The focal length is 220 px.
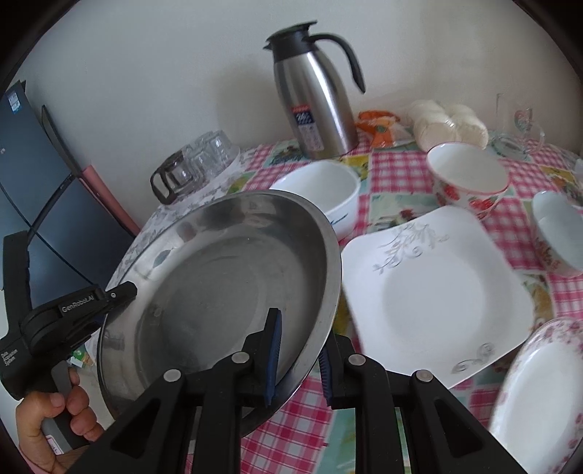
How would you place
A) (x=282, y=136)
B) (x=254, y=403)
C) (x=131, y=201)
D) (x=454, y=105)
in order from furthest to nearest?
(x=131, y=201), (x=282, y=136), (x=454, y=105), (x=254, y=403)

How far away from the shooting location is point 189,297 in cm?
18.9

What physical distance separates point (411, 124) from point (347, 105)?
128 millimetres

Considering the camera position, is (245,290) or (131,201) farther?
(131,201)

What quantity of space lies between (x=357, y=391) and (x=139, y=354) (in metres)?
0.203

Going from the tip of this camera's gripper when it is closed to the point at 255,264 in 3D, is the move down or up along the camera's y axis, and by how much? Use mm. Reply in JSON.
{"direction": "up", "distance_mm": 31}

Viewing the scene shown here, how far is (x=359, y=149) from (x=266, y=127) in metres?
0.302

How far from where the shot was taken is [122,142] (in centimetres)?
69.1

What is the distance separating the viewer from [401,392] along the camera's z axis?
6.2 centimetres

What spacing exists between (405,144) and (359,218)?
214 mm

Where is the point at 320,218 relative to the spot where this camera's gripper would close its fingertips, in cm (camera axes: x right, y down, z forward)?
(1.5, -6.2, 1.7)

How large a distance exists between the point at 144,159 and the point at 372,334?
1.066 metres

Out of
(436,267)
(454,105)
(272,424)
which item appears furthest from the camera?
(454,105)

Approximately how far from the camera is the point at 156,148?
694 mm

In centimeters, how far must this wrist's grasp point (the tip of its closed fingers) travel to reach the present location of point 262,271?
6.0

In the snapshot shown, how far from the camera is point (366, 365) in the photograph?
7.3cm

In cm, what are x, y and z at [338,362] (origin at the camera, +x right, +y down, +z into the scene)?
(1.7, 4.1, 7.9)

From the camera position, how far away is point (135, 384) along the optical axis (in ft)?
0.461

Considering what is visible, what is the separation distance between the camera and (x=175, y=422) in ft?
0.156

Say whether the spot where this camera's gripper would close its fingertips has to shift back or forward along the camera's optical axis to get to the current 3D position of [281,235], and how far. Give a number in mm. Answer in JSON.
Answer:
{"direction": "forward", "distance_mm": 55}

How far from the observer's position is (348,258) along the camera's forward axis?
0.215 m

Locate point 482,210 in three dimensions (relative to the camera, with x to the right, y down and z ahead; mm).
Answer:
(207, -51, 178)

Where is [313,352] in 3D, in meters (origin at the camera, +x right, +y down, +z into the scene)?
(0.008, 0.042, 0.092)

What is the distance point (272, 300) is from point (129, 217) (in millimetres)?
1609

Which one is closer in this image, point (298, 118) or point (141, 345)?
point (141, 345)

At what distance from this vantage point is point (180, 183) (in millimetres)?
539

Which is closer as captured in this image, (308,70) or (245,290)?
(245,290)
